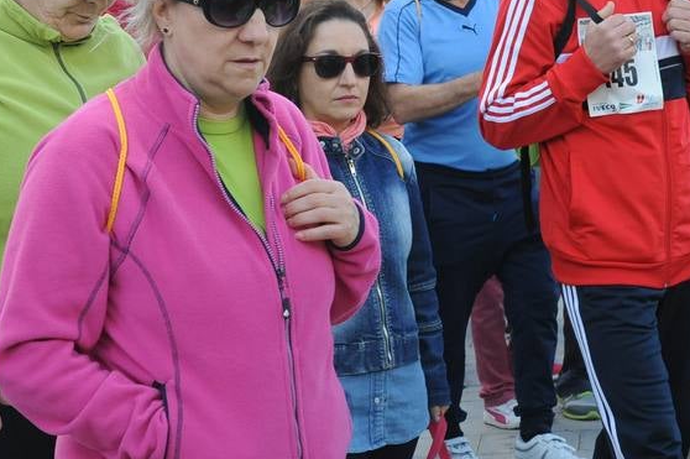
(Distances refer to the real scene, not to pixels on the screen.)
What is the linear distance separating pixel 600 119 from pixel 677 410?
882mm

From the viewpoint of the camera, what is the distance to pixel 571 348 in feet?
28.5

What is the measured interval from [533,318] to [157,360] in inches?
184

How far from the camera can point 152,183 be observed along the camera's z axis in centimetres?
291

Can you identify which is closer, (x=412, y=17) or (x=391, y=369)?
(x=391, y=369)

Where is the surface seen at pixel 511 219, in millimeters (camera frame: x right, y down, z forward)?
(676, -42, 7356)

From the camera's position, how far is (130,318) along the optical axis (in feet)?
9.48

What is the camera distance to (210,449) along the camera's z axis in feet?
9.28

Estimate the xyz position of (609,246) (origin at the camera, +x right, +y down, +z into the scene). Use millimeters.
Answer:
(698, 45, 4801)

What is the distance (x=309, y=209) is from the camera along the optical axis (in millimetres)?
3009

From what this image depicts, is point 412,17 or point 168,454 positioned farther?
point 412,17

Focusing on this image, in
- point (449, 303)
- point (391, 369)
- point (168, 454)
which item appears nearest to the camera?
point (168, 454)

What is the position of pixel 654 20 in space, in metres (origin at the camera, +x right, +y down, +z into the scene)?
(0.85, -0.58, 4.97)

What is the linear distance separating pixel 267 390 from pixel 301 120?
65cm

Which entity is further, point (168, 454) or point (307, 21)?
point (307, 21)

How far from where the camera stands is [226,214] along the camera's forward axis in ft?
9.69

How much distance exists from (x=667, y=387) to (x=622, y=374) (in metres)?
0.13

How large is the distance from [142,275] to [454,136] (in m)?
4.50

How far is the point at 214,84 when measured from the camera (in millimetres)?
3004

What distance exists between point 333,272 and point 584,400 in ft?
17.5

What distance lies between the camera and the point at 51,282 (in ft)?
9.36

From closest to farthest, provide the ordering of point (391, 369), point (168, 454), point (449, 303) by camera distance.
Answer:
point (168, 454), point (391, 369), point (449, 303)

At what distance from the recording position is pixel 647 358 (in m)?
4.79
